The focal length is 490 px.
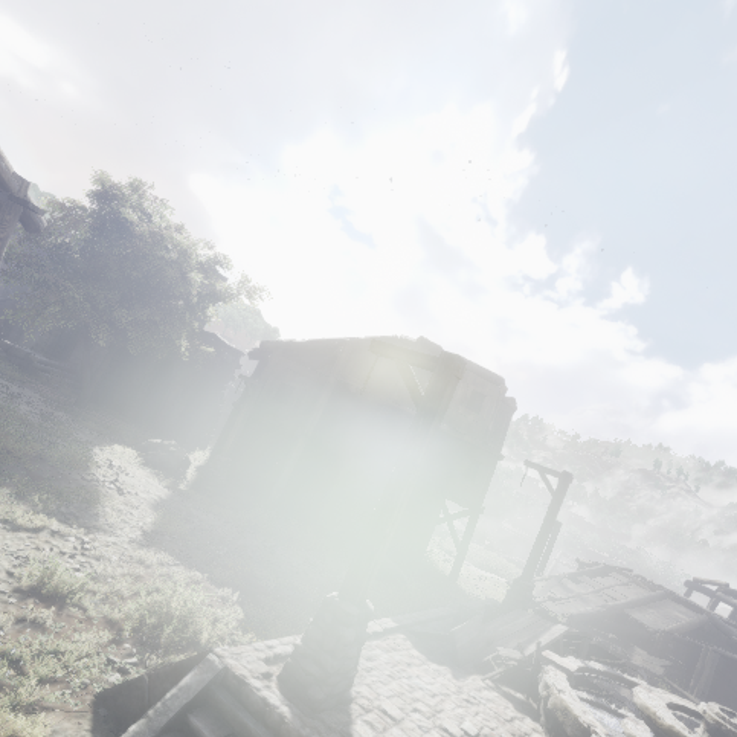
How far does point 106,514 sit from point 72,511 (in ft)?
2.76

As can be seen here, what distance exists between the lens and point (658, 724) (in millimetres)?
7066

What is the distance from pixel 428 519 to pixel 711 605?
78.7ft

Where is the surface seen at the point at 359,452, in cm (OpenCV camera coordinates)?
(-35, 382, 2143)

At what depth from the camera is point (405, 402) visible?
2022 cm

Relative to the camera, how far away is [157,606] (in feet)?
30.1

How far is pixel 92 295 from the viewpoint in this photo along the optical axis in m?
22.9

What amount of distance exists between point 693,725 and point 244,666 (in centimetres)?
831

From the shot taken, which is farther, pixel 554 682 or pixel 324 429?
pixel 324 429

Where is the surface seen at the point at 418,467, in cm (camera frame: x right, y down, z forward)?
(70, 137, 650)

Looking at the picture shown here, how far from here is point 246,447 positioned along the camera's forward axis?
82.5 feet

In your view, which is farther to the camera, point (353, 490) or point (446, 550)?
point (446, 550)

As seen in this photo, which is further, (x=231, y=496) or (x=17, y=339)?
(x=17, y=339)

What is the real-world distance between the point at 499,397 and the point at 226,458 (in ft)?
39.7

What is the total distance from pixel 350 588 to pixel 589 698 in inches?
232

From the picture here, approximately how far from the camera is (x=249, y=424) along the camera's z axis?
2524 centimetres

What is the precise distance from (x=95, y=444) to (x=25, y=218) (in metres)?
9.01

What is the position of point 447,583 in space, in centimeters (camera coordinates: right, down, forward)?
(378, 1023, 2212)

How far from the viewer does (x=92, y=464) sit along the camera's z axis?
51.2 feet

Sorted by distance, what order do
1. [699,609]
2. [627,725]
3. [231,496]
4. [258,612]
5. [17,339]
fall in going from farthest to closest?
[17,339]
[699,609]
[231,496]
[258,612]
[627,725]

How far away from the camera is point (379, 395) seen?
21733 mm

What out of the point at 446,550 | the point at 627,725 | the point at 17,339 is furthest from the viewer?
the point at 17,339

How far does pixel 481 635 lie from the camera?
10.1 metres
